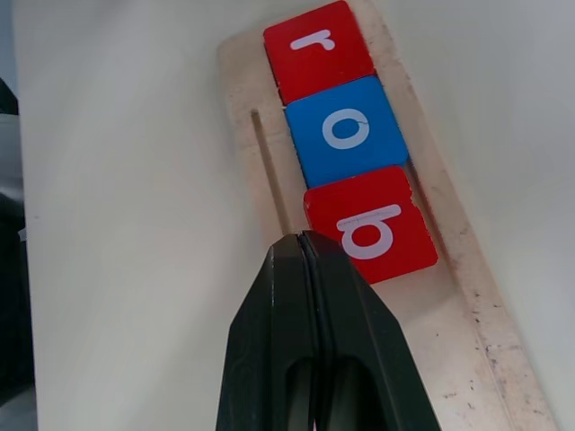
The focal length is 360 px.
Is the breadth of the small blue square tile smaller than 5cm? True or false?

true

Depth reading at the small blue square tile (cm)?

roughly 11cm

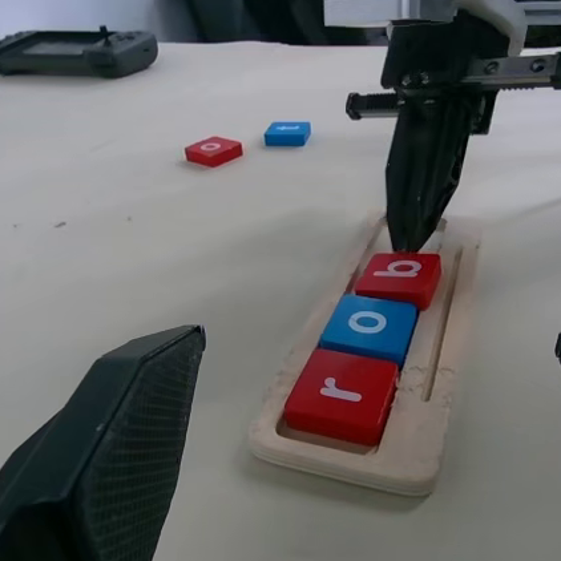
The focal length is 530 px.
Depth reading at the small blue square tile at 367,326 (cm)?

roughly 18cm

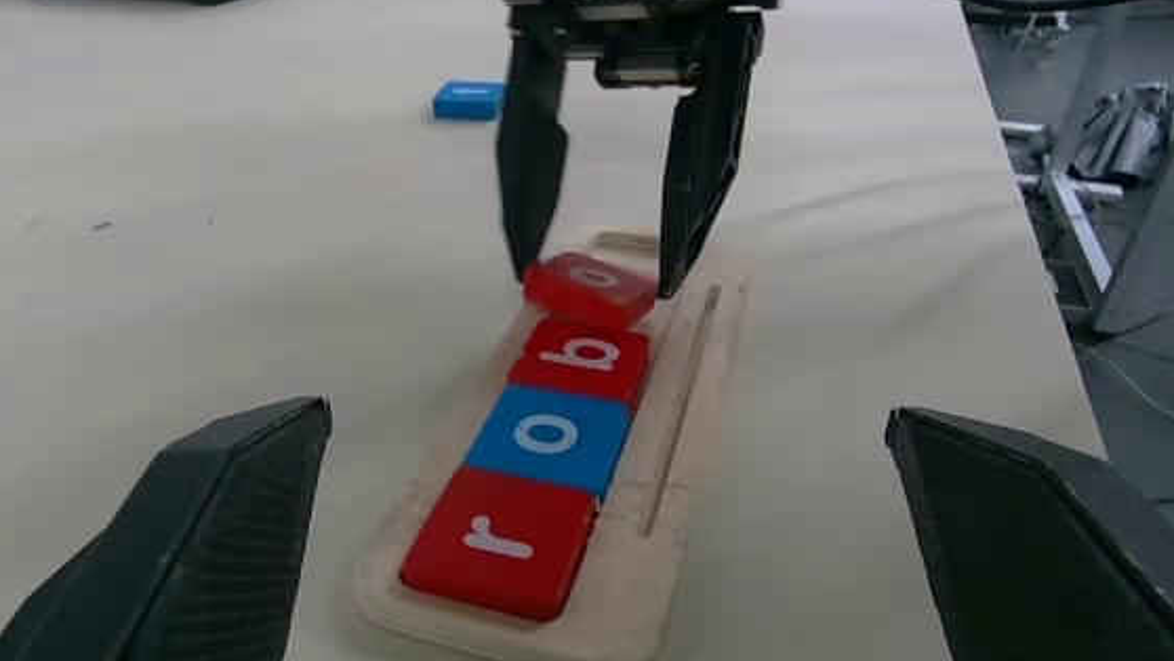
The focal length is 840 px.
Depth reading at the small blue square tile at 541,434 (cm)?

roughly 18cm

